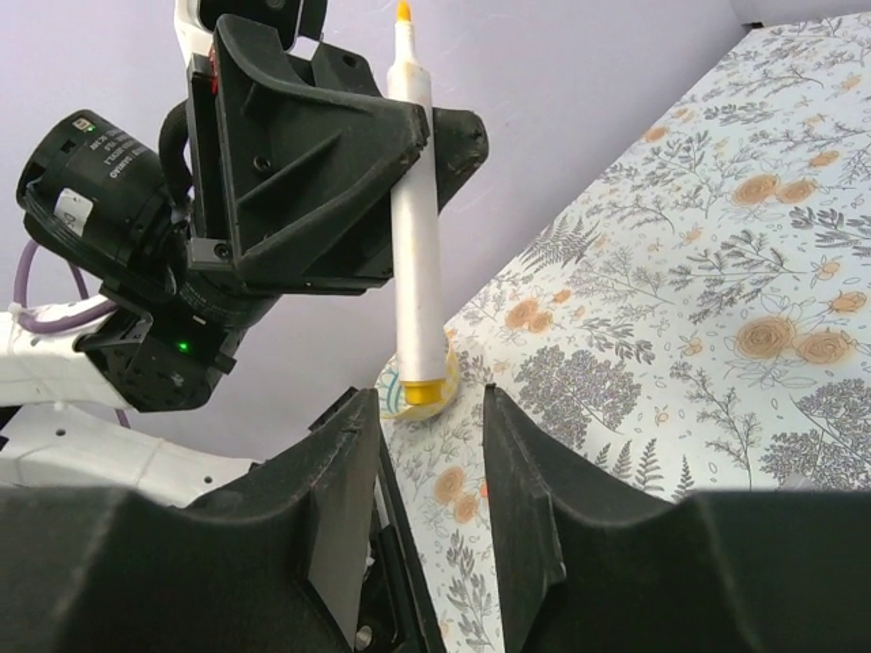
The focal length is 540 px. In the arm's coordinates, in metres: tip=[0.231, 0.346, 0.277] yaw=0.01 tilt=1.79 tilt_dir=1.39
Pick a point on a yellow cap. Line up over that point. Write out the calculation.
Yellow cap: pixel (422, 393)
Going straight down, the gripper lands at: (431, 401)
Gap right in the picture: about 0.003 m
Gap up in the picture: about -0.005 m
Picture right, in the arm's axes = (cos(yaw), sin(yaw)) = (cos(0.01), sin(0.01)) = (1.000, 0.010)
Picture up, in the arm's axes = (-sin(yaw), cos(yaw)) = (-0.010, 1.000)
Move = gap right * picture right + gap up * picture up = 0.003 * (1.000, 0.010) + (-0.005) * (-0.010, 1.000) = (0.003, -0.005) m
Target = tip + move = (0.231, 0.346) + (0.003, -0.005) = (0.234, 0.341) m
Length of the move = sqrt(0.003^2 + (-0.005)^2) = 0.006 m
Already lined up (within 0.02 m)? 0.006 < 0.02, so yes
